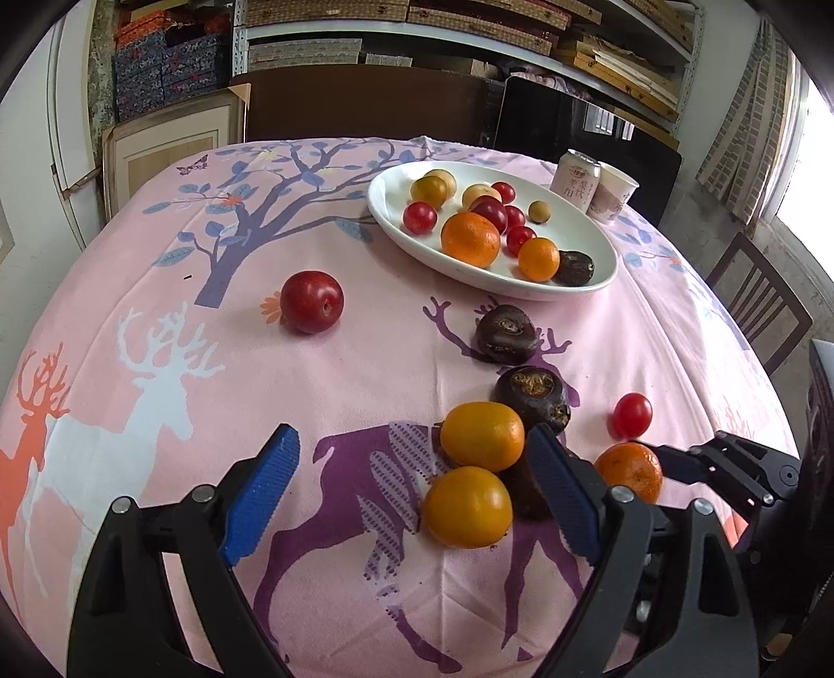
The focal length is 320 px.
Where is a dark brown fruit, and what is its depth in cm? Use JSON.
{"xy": [505, 335], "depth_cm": 18.8}
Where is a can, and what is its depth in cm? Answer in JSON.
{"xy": [577, 172], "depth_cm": 34.7}
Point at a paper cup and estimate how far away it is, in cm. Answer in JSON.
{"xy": [618, 186], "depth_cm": 34.9}
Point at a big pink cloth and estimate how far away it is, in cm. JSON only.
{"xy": [160, 368], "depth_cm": 15.6}
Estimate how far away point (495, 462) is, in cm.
13.6
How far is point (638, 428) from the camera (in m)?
0.162
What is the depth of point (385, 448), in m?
0.156
